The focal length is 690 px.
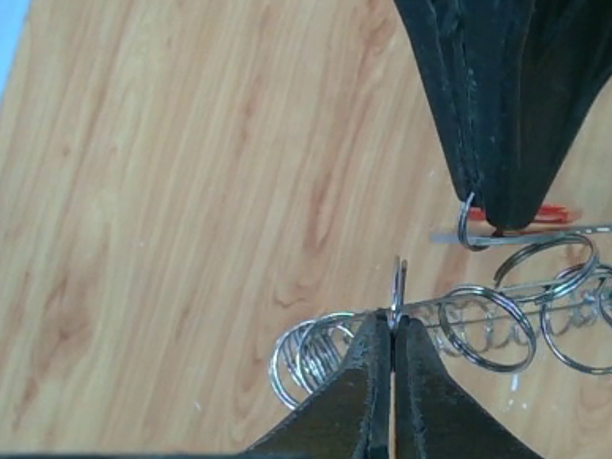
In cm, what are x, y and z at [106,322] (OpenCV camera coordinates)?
(-14.4, 6.9, 52.6)

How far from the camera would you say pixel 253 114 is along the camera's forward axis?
0.475 m

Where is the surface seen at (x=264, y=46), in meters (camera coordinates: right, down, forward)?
(-0.026, -0.124, 0.477)

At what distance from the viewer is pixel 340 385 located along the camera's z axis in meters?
0.104

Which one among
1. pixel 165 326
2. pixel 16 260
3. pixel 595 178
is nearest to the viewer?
pixel 595 178

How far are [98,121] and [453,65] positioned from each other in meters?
0.490

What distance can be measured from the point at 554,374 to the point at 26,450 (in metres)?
0.417

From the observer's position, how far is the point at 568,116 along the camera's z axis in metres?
0.116

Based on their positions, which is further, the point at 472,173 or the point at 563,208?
the point at 563,208

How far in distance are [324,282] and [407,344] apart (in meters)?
0.306

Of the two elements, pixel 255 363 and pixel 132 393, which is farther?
pixel 132 393

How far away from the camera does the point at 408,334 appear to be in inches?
5.06

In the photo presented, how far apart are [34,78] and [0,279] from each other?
0.552ft

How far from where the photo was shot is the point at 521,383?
13.98 inches

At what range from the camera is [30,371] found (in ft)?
1.853

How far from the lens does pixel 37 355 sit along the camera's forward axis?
1.847 feet

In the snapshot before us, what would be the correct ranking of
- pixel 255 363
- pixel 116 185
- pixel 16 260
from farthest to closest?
1. pixel 16 260
2. pixel 116 185
3. pixel 255 363

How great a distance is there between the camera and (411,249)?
0.399 metres

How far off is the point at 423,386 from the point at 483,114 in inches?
1.69

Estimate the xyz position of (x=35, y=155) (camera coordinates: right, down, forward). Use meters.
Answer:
(-0.217, -0.059, 0.592)

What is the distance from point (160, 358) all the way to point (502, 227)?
406mm

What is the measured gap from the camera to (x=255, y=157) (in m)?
0.471
